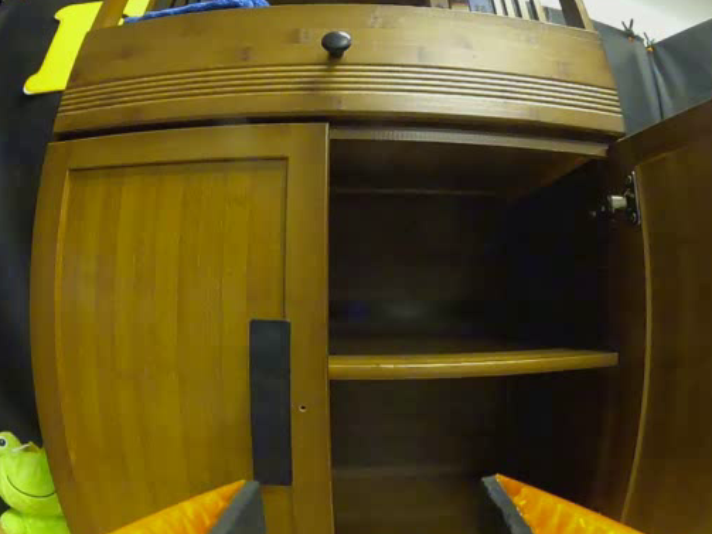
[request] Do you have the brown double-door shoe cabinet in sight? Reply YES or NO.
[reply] YES
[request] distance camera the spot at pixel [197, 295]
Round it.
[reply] 37 centimeters
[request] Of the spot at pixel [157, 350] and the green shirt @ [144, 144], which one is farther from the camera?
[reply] I can't see the green shirt here.
